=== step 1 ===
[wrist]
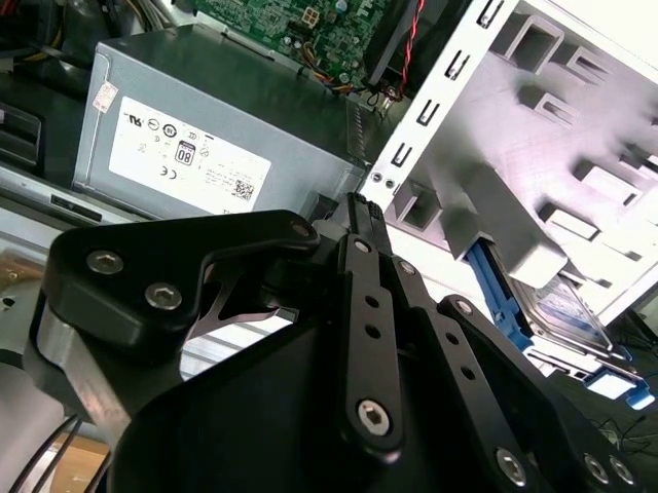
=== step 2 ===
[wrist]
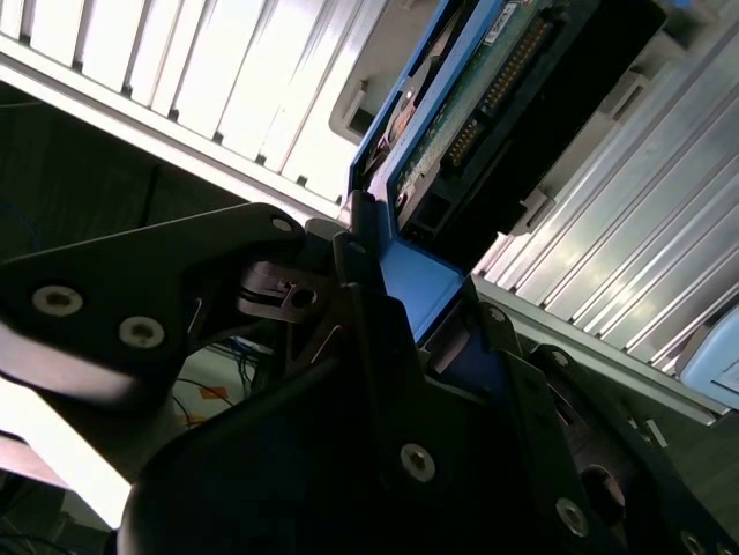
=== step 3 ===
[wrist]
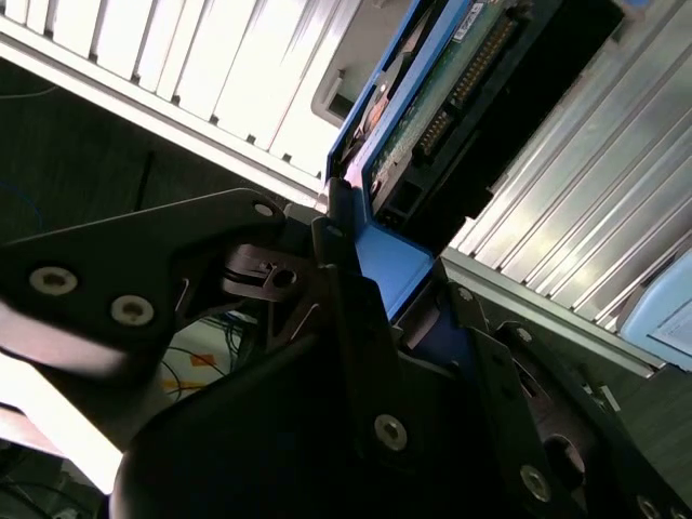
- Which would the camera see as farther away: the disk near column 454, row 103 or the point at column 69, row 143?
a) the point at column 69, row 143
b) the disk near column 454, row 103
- a
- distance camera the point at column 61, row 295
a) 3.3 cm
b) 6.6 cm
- b
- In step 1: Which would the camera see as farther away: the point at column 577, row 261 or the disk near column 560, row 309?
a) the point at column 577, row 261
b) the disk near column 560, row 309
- a
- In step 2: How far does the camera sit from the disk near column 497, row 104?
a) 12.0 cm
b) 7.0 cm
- a
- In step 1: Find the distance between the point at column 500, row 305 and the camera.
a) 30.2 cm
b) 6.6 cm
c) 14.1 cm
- a
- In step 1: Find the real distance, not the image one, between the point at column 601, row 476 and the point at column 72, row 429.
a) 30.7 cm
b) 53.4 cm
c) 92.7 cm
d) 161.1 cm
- b
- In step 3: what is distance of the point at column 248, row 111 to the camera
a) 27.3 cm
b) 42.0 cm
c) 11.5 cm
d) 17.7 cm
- b
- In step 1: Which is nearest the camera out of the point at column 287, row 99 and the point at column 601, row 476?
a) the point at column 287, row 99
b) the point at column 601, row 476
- b
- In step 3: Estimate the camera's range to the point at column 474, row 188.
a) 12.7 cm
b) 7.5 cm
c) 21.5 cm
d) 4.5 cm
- a
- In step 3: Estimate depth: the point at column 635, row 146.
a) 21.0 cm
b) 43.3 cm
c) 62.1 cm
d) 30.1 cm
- b
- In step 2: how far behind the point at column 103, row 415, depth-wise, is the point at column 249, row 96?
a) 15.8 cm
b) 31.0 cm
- b
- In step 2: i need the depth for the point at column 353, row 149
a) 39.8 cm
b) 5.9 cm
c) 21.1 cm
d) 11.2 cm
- a
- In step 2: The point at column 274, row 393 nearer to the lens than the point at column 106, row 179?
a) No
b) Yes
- b
